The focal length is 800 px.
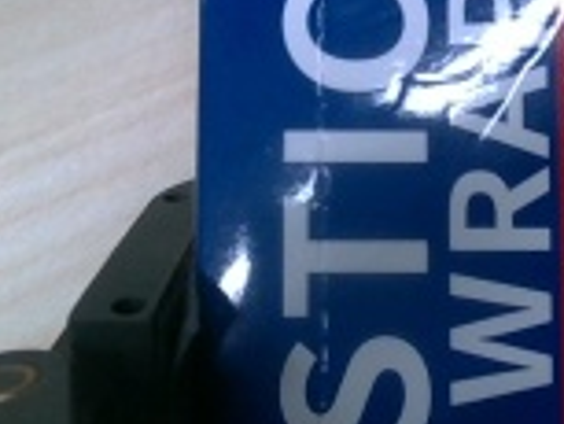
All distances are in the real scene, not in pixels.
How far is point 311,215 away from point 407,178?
1.1cm

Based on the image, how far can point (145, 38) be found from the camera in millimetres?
130

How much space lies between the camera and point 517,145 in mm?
83

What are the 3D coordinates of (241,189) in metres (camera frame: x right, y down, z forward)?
(-0.004, -0.002, 0.086)

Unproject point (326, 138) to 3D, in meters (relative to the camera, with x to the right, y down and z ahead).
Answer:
(0.005, -0.008, 0.085)

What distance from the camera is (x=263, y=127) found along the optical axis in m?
0.086

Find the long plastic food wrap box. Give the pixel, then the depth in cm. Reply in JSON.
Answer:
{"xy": [447, 197], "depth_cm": 8.3}

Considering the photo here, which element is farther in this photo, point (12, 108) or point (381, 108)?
point (12, 108)

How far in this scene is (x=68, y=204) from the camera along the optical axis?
0.425 ft

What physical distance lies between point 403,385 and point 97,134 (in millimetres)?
70

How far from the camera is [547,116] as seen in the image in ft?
0.273

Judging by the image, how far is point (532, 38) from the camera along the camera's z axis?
84 millimetres

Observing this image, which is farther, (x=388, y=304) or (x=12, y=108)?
(x=12, y=108)

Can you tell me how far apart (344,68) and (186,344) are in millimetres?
33

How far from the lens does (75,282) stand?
0.425 feet

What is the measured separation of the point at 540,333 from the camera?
0.081 m
